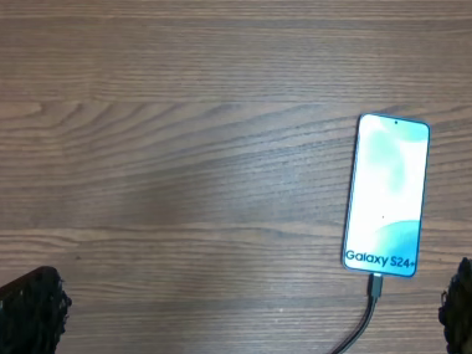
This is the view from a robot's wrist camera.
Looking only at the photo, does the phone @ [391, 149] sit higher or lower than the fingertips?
higher
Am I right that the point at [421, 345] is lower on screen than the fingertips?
yes
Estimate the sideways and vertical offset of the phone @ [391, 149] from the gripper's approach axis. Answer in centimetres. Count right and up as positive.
[13.3, -11.0]
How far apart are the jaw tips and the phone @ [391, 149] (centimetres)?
34.6
